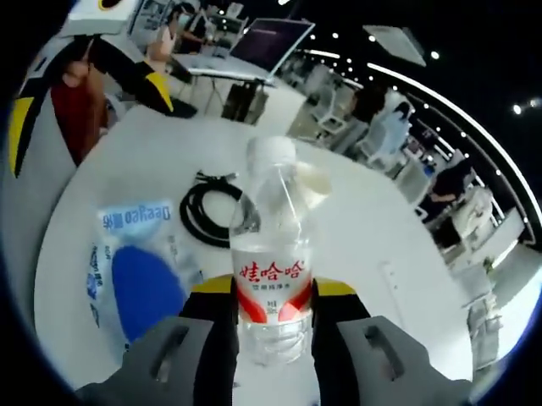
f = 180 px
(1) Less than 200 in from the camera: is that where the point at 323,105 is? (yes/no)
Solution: yes
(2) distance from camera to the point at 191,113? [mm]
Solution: approx. 385 mm
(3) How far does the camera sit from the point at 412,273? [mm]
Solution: approx. 334 mm
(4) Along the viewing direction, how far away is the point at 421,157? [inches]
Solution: approx. 91.0 in
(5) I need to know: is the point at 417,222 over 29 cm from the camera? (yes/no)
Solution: yes
